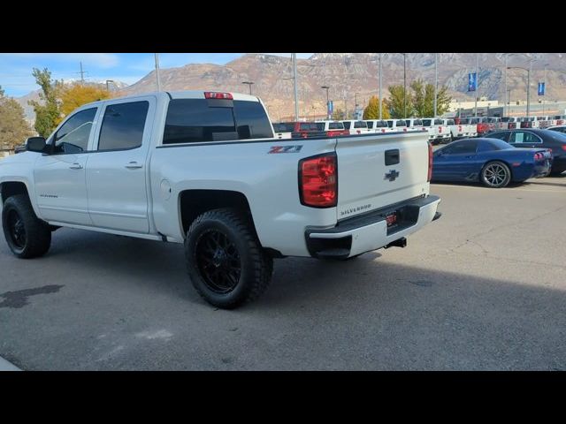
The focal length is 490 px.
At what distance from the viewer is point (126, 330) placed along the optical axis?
4.23 metres

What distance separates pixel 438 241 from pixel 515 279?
1792 mm

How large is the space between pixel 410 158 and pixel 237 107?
2.21 meters

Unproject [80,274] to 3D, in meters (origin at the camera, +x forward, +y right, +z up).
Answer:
(6.06, -2.53, -0.78)

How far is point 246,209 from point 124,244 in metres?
3.82

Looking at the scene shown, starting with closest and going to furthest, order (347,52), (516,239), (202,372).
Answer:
(202,372) < (347,52) < (516,239)

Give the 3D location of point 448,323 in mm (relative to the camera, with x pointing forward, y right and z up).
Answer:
(4078, 1391, -938)

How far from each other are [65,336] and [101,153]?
2.19 meters

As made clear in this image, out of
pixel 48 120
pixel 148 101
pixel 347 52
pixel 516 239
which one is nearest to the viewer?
pixel 347 52

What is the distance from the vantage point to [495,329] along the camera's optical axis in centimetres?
393

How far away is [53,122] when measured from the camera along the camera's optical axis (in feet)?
118

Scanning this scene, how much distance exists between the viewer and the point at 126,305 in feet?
16.0

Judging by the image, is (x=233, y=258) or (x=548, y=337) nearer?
(x=548, y=337)

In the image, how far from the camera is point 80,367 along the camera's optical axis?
11.8 feet

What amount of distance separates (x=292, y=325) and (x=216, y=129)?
2533 mm

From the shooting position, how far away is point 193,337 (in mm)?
4023

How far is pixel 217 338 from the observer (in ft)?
13.1

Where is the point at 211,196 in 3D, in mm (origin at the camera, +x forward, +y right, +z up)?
(4766, -698, 152)

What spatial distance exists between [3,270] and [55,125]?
3288 centimetres

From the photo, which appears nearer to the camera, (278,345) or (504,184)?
(278,345)

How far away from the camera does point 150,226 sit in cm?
505

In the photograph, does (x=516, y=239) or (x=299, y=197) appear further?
(x=516, y=239)

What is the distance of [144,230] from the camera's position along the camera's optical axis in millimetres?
5148
